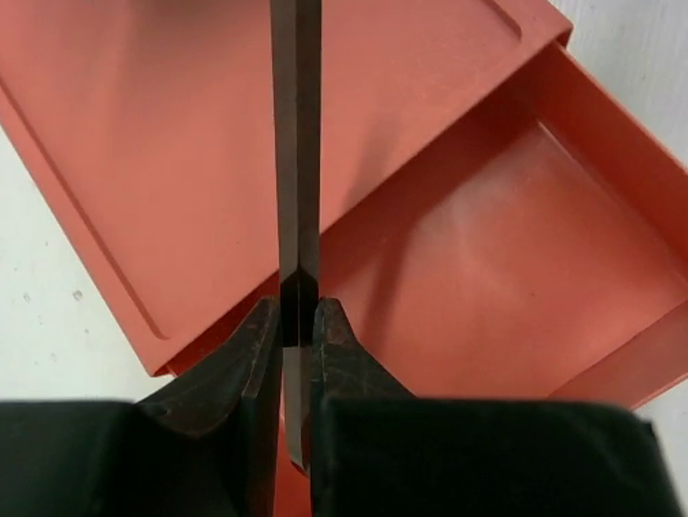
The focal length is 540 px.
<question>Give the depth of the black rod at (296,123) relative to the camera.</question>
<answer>0.105m</answer>
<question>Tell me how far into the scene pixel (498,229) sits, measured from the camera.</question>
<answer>0.263m</answer>
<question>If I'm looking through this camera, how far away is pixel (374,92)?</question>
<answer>0.185m</answer>
